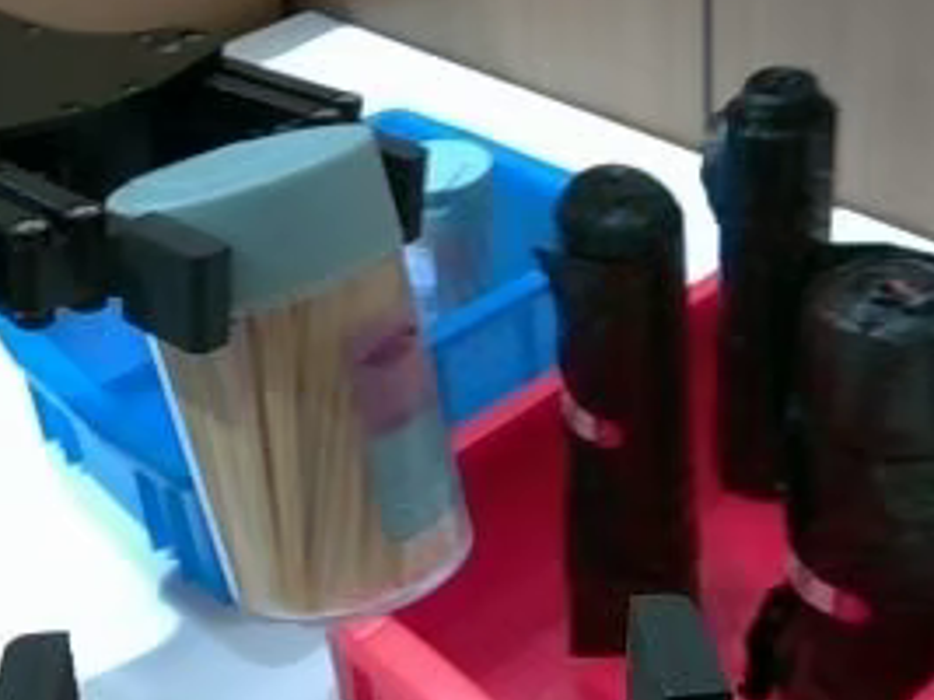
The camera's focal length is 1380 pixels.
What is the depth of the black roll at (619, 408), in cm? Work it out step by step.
True span ≈ 3.7 cm
Endpoints: (563, 411), (685, 406)
Span in the image = sqrt((685 - 563)^2 + (411 - 406)^2) = 122 px
Distance = focal length * true span / span in the image = 1380 * 3.7 / 122 = 41.9 cm
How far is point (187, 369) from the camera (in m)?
0.240
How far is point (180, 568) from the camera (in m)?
0.528
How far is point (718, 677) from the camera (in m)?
0.148
